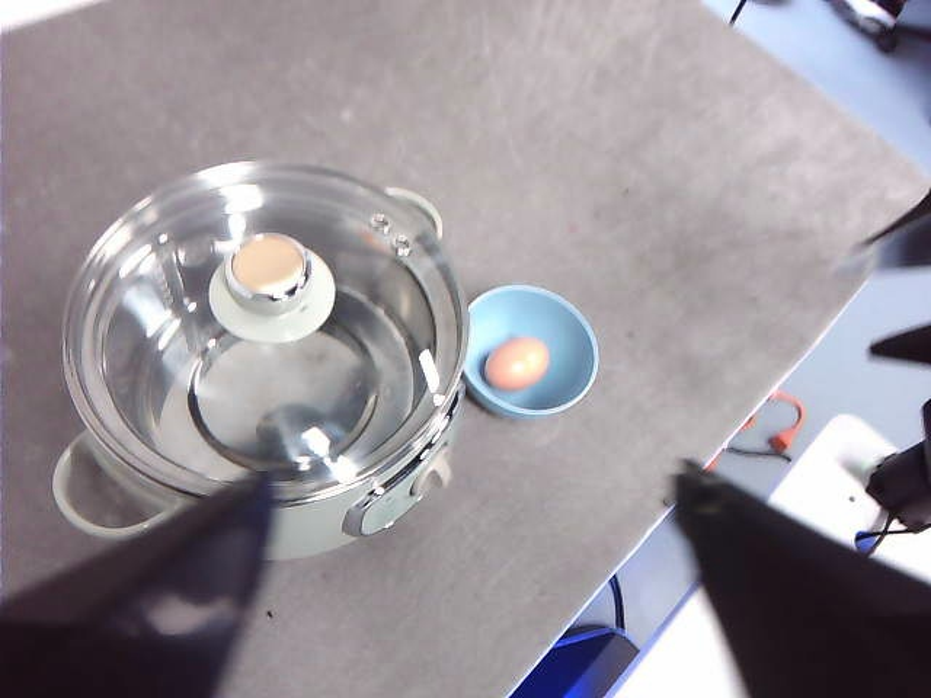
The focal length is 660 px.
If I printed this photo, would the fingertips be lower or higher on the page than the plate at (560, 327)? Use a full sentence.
In the photo, the fingertips appear lower than the plate at (560, 327).

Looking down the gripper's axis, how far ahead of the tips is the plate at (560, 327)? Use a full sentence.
The plate lies ahead of the gripper tips, along the gripper axis, by 42.0 cm.

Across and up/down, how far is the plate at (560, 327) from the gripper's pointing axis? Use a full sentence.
Aligning the claw with the plate at (560, 327) in the tool frame takes 7.2 cm right and 10.8 cm down.

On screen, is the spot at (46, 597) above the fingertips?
No.

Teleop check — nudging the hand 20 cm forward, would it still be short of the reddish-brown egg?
Yes.

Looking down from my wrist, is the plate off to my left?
No.

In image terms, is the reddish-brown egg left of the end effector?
No.

